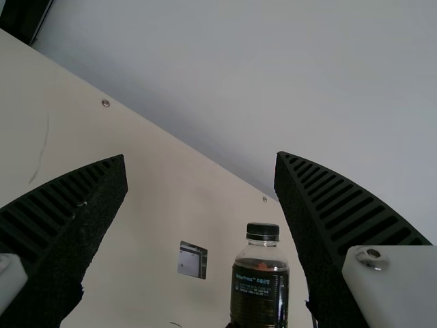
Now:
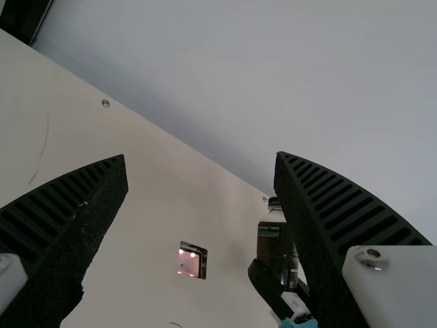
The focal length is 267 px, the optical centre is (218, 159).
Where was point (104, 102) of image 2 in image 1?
[103, 102]
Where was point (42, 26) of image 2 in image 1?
[42, 26]
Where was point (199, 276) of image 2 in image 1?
[198, 276]
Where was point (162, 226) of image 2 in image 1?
[162, 226]
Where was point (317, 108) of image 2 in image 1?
[318, 108]
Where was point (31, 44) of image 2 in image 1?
[31, 44]
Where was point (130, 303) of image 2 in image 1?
[130, 304]
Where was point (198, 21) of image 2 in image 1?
[198, 21]
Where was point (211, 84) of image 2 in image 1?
[211, 84]
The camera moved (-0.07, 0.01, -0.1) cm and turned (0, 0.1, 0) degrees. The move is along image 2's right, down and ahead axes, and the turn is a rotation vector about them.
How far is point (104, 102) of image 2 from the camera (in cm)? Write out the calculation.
Match in image 1: (103, 102)
Lens distortion: small
Without the rotation = (103, 102) rotated by (0, -0.1, 0) degrees = (102, 102)
Disparity in x = 102 - 104 = -2 px, too small to triangulate
Estimated depth ≈ 44.4 cm
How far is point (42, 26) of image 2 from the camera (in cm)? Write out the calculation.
Match in image 1: (42, 26)
Lens distortion: small
Without the rotation = (42, 26) rotated by (0, -0.1, 0) degrees = (41, 26)
Disparity in x = 41 - 42 = -1 px, too small to triangulate
Estimated depth ≈ 39.8 cm
